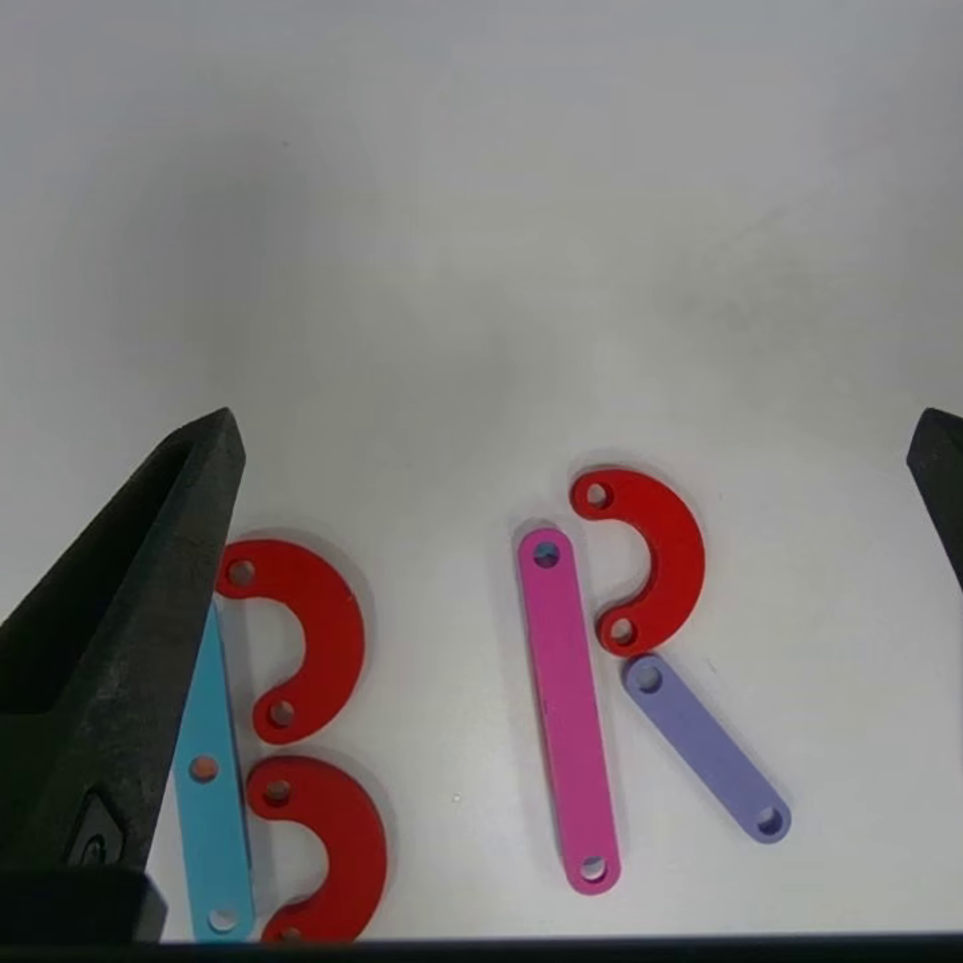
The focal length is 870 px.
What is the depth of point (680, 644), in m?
0.32
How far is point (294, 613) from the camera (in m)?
0.30
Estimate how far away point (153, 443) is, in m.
0.30
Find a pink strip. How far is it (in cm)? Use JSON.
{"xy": [557, 626], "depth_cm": 30.6}
